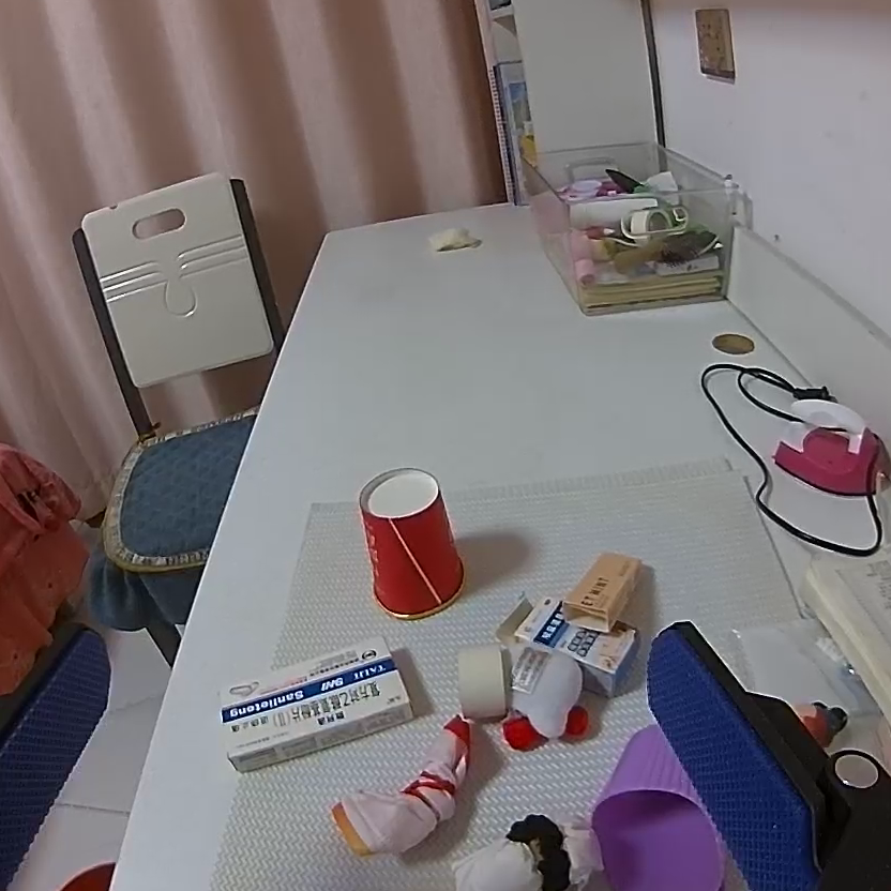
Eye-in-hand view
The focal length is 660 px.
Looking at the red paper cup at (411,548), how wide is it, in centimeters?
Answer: around 5.4 cm
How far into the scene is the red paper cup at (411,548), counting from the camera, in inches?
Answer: around 16.2 in
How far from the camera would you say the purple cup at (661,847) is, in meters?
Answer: around 0.241 m
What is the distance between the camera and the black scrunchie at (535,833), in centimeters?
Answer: around 25.6 cm
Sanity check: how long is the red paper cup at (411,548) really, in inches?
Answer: around 3.9 in
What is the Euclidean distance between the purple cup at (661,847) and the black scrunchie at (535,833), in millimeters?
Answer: around 61 mm
